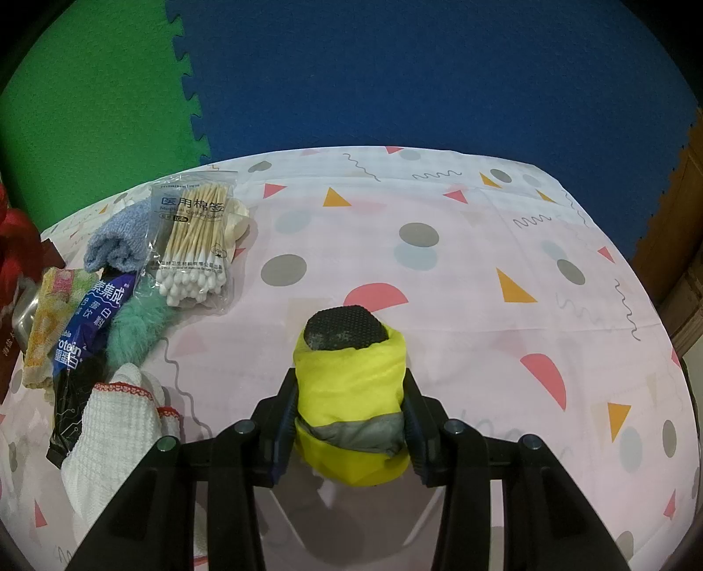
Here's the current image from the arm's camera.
From the camera's point of view, is the spot at column 376, row 408 or the spot at column 501, row 135 farther away? Reply in plain English.

My answer is the spot at column 501, row 135.

Compared with the spot at column 353, row 484, is the spot at column 389, row 261 farther from the camera? Answer yes or no.

yes

Based on this photo, what's the distance between the spot at column 353, row 484 and the spot at column 501, row 135? Reply in plain English.

I'd say 44.4 cm.

